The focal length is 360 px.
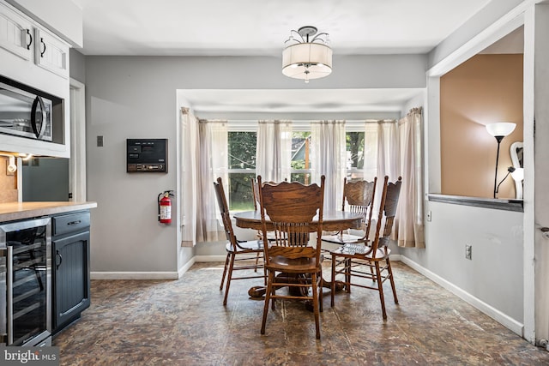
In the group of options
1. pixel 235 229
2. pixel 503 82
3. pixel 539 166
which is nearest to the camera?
pixel 539 166

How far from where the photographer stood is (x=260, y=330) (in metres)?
2.56

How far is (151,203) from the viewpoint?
3982 millimetres

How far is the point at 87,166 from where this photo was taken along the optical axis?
3975mm

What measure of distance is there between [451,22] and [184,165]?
311 centimetres

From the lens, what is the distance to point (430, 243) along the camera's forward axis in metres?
3.93

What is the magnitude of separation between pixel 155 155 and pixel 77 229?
1482mm

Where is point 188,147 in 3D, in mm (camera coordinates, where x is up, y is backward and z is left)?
(421, -4320, 1033)

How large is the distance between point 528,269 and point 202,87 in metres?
3.38

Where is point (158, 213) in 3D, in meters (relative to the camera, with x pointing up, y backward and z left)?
(-0.33, -3.97, 1.28)

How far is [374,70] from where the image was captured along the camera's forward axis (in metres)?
4.01

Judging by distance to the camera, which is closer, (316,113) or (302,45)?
(302,45)

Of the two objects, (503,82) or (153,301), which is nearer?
(153,301)

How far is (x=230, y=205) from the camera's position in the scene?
507 cm

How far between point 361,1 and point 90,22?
2355mm

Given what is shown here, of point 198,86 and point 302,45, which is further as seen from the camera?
point 198,86

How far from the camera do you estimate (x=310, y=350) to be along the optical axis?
2.26 meters

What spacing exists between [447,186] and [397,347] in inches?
88.5

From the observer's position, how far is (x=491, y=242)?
9.34 feet

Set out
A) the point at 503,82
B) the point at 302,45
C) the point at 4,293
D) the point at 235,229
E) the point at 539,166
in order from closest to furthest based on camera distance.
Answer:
the point at 4,293
the point at 539,166
the point at 302,45
the point at 503,82
the point at 235,229

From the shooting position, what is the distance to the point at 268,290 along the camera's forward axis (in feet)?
8.34

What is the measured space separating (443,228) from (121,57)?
153 inches

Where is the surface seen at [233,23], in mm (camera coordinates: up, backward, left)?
(1433, -3240, 366)
